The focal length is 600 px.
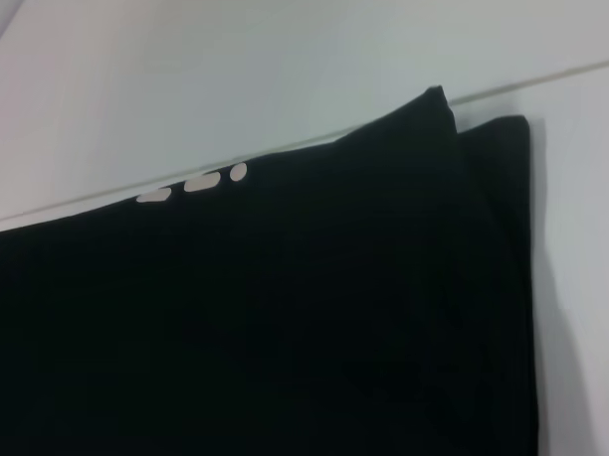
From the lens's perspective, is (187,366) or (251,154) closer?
(187,366)

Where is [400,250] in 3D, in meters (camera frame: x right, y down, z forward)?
(0.050, 0.012, 0.312)

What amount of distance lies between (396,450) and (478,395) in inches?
1.66

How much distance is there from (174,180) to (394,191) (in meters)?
0.213

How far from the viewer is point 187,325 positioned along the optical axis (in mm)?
365

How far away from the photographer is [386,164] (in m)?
0.349

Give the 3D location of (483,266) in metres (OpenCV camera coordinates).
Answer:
(0.084, 0.018, 0.283)

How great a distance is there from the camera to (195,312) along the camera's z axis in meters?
0.368

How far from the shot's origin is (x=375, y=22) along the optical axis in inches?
17.73

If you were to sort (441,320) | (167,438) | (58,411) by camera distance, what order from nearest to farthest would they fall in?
(441,320), (167,438), (58,411)

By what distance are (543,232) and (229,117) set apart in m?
0.283

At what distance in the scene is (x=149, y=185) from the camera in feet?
1.637

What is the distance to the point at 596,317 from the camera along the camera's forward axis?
0.835ft

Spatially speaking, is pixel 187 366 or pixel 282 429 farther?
pixel 187 366

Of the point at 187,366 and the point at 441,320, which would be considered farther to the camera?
the point at 187,366

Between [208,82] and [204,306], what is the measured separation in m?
0.246

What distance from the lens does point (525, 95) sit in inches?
13.22

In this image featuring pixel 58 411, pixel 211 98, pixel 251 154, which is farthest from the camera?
pixel 211 98

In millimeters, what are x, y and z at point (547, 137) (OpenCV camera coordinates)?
(126, -47, 314)

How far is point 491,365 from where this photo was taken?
0.853ft

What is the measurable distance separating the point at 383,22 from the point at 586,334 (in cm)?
28.1

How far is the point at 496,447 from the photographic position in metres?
0.242

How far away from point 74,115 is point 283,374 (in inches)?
18.01
